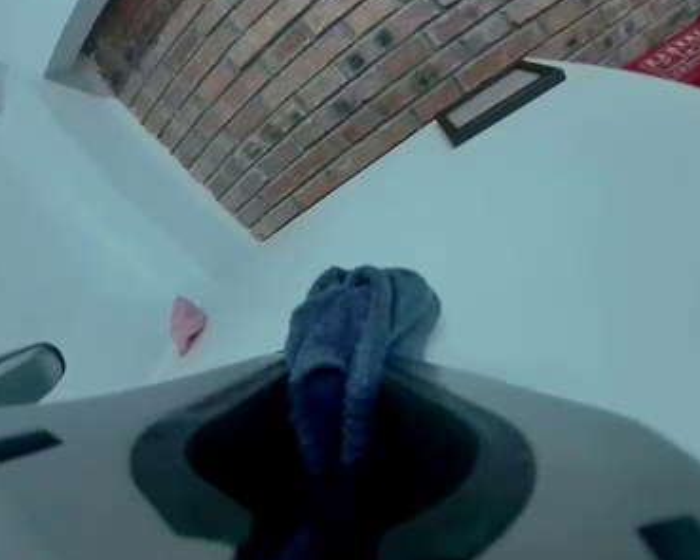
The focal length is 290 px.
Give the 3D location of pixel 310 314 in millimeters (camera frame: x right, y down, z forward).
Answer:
(-15, 13, 108)

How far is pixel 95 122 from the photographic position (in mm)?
465

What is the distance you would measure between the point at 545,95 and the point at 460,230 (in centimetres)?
19.9

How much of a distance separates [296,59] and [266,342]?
0.562 metres

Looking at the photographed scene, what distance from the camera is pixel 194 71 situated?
0.489 metres

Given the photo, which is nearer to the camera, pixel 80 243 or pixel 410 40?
pixel 410 40

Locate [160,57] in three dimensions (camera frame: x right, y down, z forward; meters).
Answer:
(-0.456, -0.505, 0.460)

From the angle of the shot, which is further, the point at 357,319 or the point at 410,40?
the point at 410,40

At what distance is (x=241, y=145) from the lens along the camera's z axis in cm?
61.2

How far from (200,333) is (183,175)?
18.07 inches

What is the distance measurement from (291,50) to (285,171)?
11.34 inches

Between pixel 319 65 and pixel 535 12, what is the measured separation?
50.5 cm

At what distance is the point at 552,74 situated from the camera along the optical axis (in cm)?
22.4

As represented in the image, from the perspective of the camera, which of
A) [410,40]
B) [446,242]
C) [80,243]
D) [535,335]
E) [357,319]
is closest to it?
[357,319]

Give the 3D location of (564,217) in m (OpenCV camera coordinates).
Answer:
(0.136, -0.033, 0.155)

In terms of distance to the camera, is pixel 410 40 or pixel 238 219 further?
pixel 238 219

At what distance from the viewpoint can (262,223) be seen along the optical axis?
759mm

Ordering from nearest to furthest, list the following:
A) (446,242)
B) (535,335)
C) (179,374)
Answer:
(535,335)
(446,242)
(179,374)

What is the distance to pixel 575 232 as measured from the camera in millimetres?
145

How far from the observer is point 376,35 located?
447 millimetres

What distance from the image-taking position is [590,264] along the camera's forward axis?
0.129m

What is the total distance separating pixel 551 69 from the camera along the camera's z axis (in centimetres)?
23.0

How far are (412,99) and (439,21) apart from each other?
0.179 m
